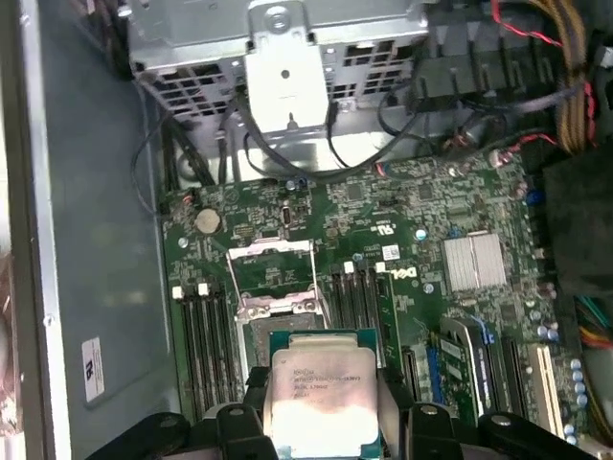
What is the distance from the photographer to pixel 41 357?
0.530 feet

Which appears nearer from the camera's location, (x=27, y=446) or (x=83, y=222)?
(x=27, y=446)

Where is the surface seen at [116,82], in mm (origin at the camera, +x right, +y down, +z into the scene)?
(-135, -109, 271)

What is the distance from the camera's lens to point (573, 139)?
25.6 cm

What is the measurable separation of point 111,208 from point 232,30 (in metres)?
0.14

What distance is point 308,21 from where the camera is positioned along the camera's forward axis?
0.24 m

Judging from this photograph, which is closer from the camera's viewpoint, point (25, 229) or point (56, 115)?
point (25, 229)

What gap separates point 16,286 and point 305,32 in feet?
0.69

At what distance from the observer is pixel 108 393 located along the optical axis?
0.21 meters

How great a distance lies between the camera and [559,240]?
27.5 cm

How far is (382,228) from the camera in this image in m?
0.31

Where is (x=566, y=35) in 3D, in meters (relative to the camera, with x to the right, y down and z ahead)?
(0.159, -0.120, 0.228)

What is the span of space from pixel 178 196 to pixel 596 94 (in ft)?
1.01

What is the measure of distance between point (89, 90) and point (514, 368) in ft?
1.19

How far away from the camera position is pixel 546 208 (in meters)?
0.29

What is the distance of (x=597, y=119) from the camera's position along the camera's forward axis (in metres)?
0.25

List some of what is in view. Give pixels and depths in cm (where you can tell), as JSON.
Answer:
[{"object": "cpu cover", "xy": [278, 305], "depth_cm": 30.0}, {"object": "thin wire lever", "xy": [235, 277]}]

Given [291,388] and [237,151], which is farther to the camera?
[237,151]
